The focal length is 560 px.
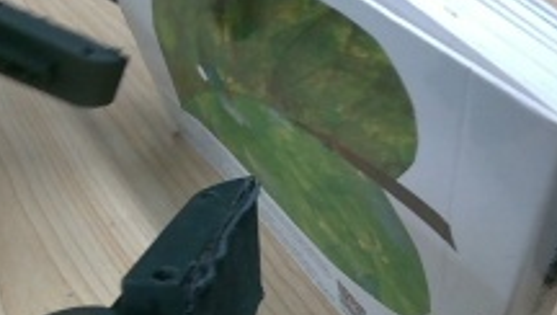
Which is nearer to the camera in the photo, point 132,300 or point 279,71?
point 132,300

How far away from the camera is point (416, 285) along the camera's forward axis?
103 mm

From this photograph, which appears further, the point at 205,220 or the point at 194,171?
the point at 194,171

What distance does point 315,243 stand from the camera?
6.57 inches

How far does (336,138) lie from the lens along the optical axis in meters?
0.100

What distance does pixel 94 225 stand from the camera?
0.754 feet

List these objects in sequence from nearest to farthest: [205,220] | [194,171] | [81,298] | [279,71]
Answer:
[205,220]
[279,71]
[81,298]
[194,171]

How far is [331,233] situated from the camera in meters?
0.149

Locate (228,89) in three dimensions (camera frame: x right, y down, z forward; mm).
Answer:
(-14, -19, 166)

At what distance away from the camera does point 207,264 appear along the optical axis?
76mm

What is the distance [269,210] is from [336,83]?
104 millimetres

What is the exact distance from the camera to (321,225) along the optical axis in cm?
15.2

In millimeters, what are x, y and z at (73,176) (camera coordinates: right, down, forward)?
(-84, 8, 250)

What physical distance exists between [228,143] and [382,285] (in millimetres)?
87

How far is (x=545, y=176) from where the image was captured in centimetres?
6.0

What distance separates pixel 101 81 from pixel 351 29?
12.6 cm

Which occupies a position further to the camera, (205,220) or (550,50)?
(205,220)

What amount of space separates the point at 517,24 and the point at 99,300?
17.9 centimetres

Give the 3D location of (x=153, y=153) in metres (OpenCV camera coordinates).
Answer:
(-0.053, -0.001, 0.254)

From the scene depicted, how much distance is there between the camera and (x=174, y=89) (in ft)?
0.722

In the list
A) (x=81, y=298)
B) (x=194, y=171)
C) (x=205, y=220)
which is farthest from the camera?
(x=194, y=171)

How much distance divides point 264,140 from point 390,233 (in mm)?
66

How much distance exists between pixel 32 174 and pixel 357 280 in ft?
0.538
